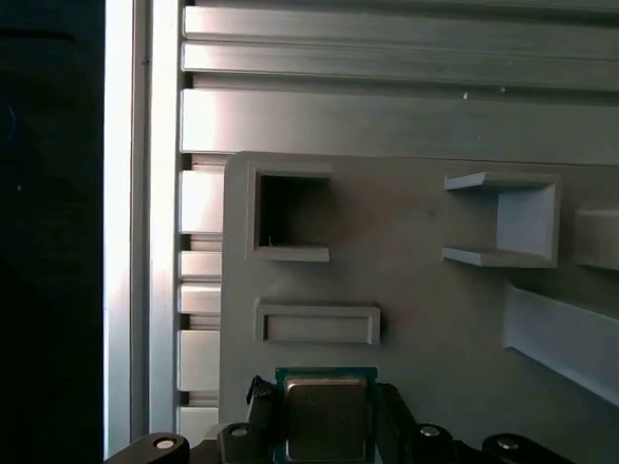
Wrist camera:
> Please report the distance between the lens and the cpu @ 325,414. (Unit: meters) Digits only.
0.145
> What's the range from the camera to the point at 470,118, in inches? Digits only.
8.3
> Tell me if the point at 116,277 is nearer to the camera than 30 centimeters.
Yes.
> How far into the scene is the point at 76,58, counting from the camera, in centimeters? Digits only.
100.6
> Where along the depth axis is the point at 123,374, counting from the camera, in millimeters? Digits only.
207
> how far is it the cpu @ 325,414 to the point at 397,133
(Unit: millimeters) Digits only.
135
